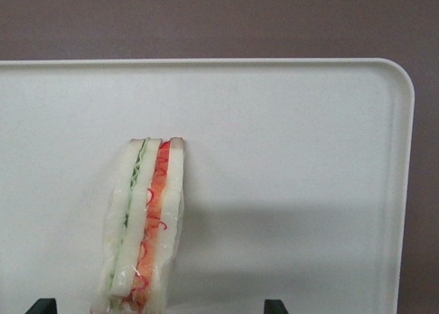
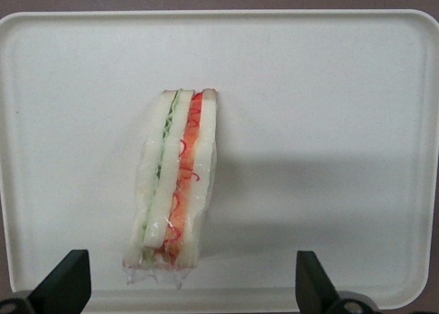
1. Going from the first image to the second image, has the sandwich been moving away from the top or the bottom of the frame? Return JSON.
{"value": "the bottom"}
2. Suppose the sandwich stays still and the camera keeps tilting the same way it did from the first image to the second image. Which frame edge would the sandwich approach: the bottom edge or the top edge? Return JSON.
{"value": "the top edge"}
